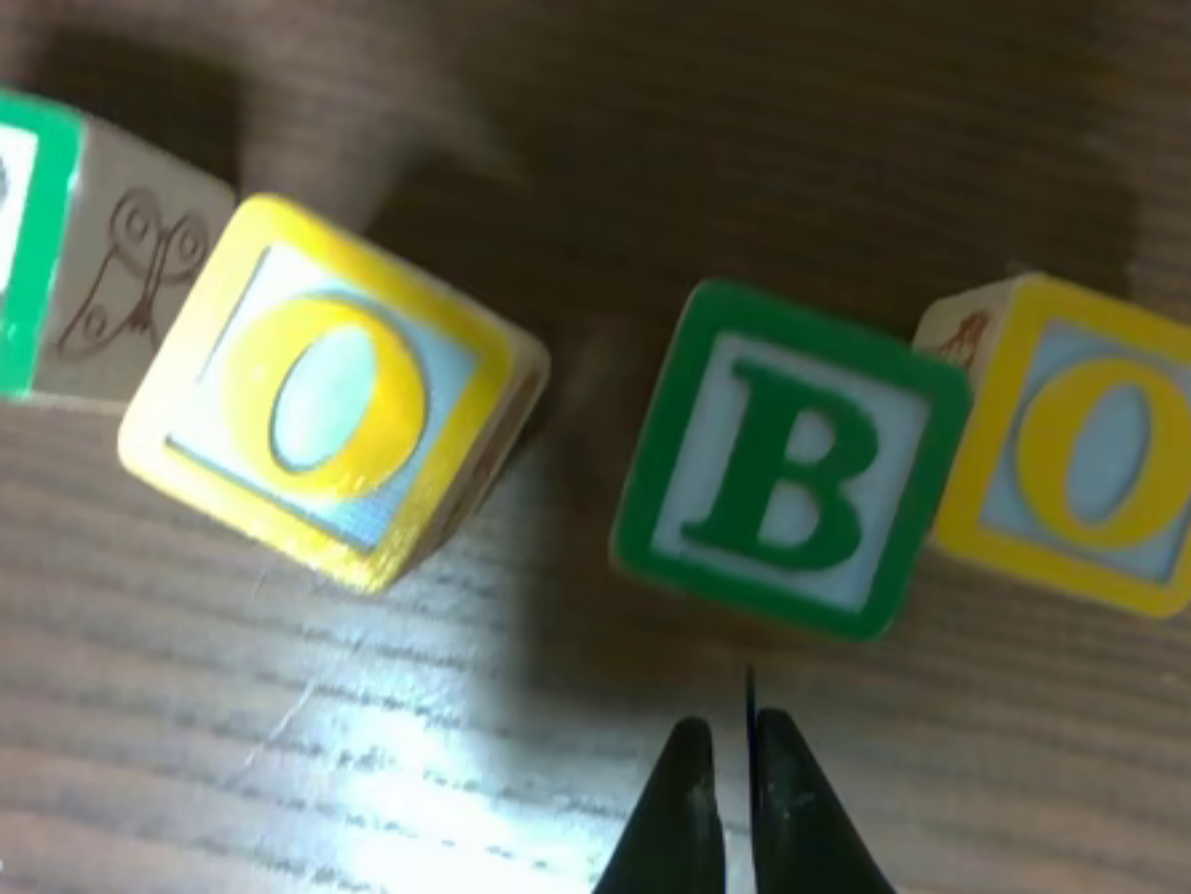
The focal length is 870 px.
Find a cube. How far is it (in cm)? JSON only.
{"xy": [1117, 405], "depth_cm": 8.9}
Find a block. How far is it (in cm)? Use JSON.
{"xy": [338, 392], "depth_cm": 8.4}
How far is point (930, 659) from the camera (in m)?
0.12
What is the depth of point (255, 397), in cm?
8.3
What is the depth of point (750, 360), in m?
0.09
